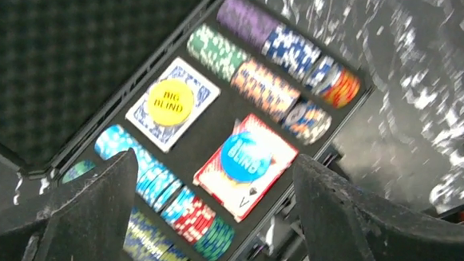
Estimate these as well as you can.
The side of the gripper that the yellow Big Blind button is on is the left.
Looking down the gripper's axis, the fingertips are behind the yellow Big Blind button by 6.9in.
